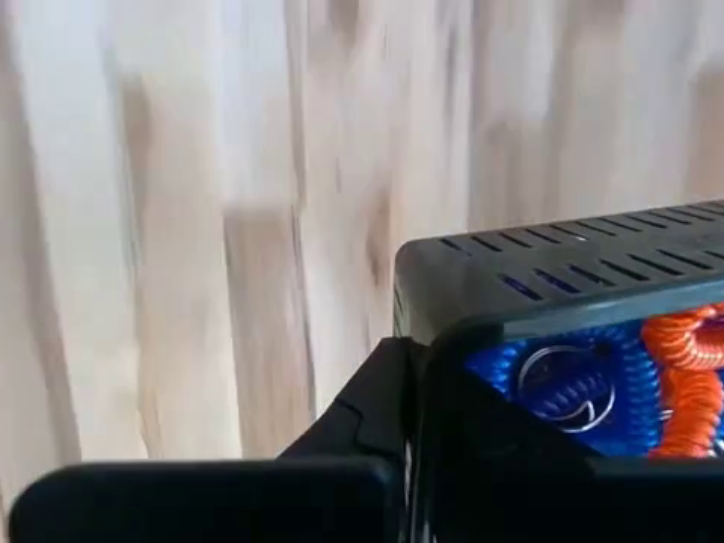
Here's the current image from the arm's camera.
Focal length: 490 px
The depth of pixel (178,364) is 264mm.
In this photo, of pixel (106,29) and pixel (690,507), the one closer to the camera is pixel (690,507).
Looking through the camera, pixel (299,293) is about 263mm away.
